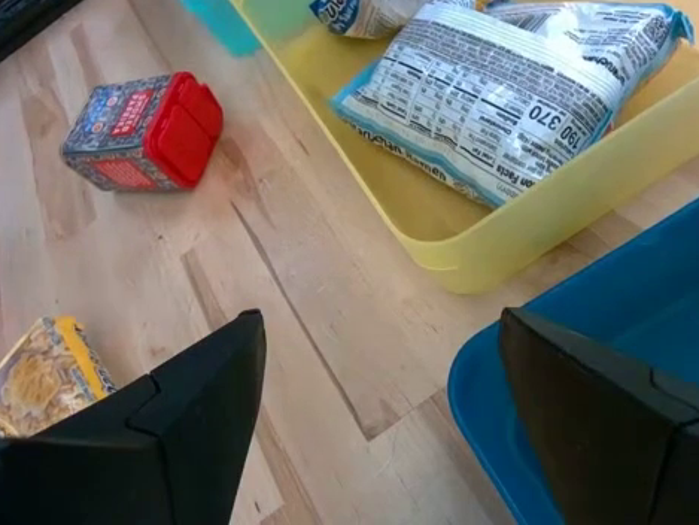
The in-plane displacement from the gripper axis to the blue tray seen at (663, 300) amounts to 10.6 cm right and 2.3 cm down.
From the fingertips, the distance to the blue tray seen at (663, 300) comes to 12.7 cm.
